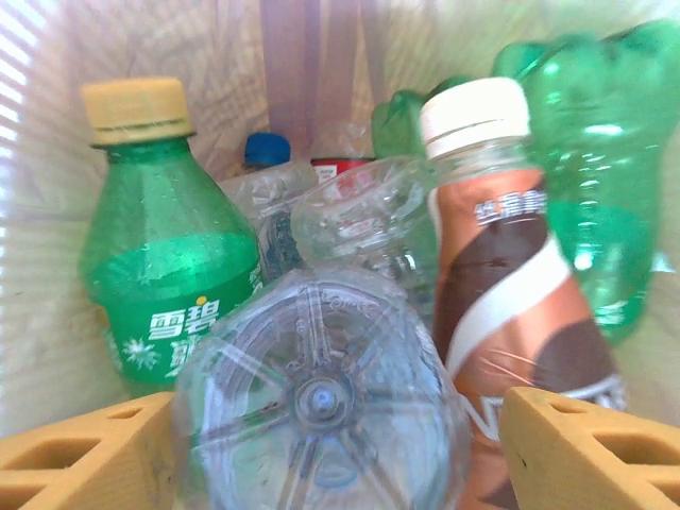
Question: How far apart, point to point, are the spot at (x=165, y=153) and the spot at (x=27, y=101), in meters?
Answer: 0.04 m

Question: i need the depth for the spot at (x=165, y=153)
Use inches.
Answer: 5 in

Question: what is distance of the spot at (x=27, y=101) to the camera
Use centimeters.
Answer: 11 cm

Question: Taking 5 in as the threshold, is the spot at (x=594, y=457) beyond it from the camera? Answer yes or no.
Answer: No

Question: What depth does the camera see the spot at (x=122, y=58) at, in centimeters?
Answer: 14 cm

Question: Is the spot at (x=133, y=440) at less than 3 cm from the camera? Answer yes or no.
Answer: No

